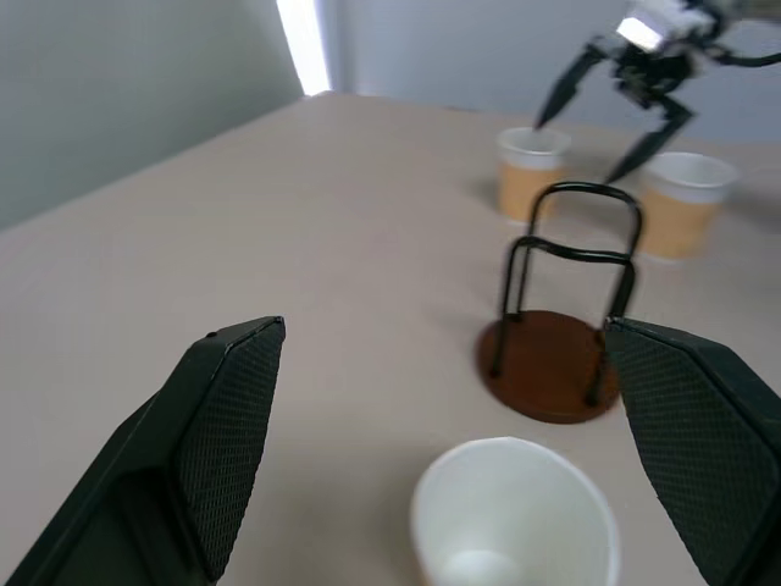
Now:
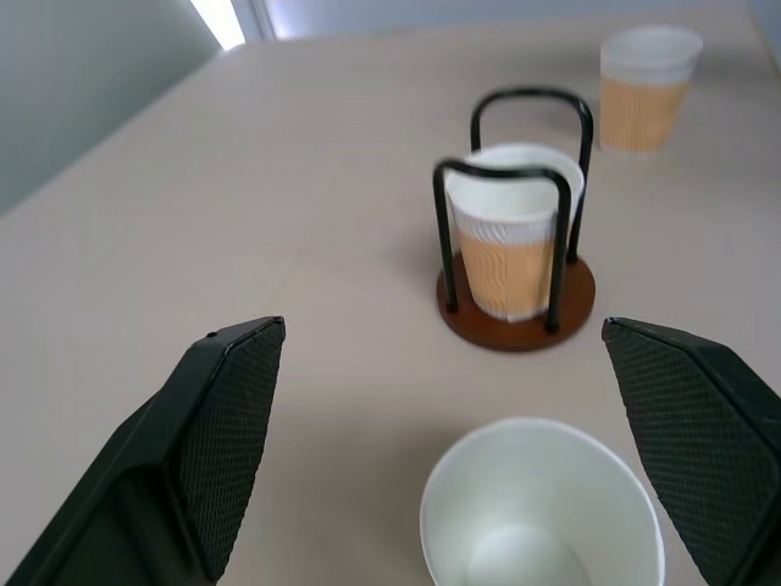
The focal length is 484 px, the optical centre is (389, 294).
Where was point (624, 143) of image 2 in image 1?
[653, 247]
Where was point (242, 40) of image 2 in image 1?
[327, 88]
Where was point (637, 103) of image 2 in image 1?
[671, 214]
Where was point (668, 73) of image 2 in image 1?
[702, 195]
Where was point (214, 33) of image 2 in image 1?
[300, 78]
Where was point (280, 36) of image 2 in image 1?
[360, 92]
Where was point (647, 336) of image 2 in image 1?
on the gripper
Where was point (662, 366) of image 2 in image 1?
on the gripper
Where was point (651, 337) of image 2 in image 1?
on the gripper
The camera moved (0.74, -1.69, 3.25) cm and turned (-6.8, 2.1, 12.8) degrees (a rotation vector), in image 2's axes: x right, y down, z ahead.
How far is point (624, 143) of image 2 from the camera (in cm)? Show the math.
In image 1: (653, 247)
Lens distortion: small
Corrected for the turn = (653, 247) rotated by (6.8, -2.1, -12.8) degrees = (614, 134)
Shift in x = 614 − 624 = -10 px
Pixels from centre = 614 − 389 = 225 px
Depth = (focal length × move right − pixels from centre × move ahead) / shift = (484 × 0.74 − 225 × 3.25) / (-10) = (358.16 − 731.25) / (-10) = -373.09 / (-10) = 37.3 cm
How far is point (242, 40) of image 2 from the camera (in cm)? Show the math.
In image 1: (327, 88)
Lens distortion: small
Corrected for the turn = (327, 88) rotated by (6.8, -2.1, -12.8) degrees = (251, 38)
Shift in x = 251 − 242 = 9 px, too small to triangulate
Estimated depth ≈ 90.4 cm
